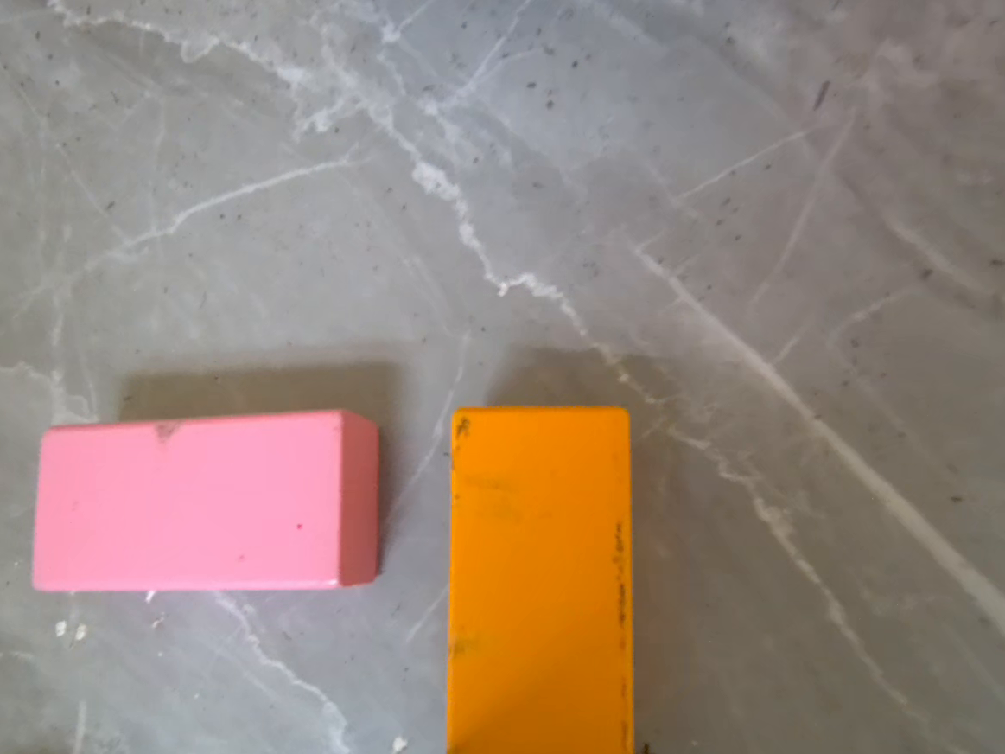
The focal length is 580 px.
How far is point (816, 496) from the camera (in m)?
0.10
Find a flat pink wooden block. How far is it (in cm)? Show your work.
Location: (202, 498)
Edge pixels: (36, 502), (379, 500)
Span in pixels = √((379 − 36)² + (502 − 500)²) = 343 px
Actual span ≈ 6.4 cm
Distance from the camera = focal length × actual span ÷ span in pixels = 580 × 6.4 ÷ 343 = 10.8 cm
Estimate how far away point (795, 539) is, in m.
0.10
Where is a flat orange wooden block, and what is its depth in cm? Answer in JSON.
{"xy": [539, 567], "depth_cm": 8.4}
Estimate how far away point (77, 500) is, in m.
0.11
